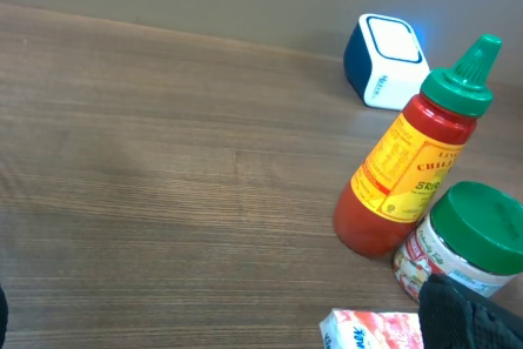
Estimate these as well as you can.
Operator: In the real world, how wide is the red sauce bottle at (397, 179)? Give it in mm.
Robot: About 48 mm, judging by the image.
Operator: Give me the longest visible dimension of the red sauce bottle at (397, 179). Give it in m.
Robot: I'd guess 0.180 m.
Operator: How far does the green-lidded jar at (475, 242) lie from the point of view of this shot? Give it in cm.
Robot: 24.2 cm from the camera.
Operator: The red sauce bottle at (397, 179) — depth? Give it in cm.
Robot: Roughly 27.0 cm from the viewpoint.
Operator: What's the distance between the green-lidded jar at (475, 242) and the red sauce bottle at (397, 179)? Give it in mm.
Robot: It comes to 61 mm.
